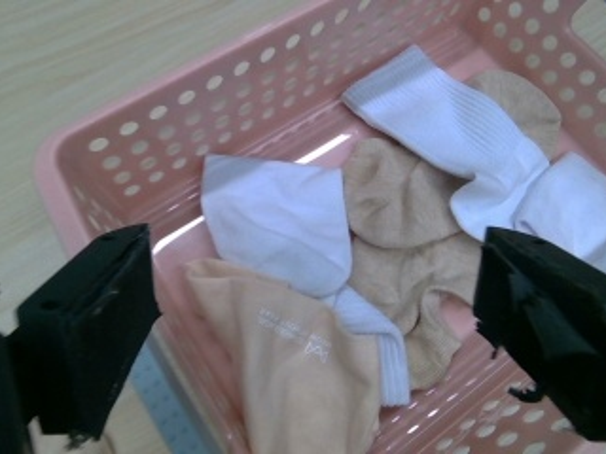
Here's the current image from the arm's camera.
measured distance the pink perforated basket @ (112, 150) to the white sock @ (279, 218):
9.2cm
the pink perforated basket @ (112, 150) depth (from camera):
18.6cm
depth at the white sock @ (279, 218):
22.9cm
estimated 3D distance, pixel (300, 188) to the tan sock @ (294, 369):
10.1cm
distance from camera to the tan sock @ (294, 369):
19.9cm
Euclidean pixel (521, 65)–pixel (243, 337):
25.2cm
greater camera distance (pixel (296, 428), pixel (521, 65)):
pixel (521, 65)
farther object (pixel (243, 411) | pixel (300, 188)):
pixel (300, 188)
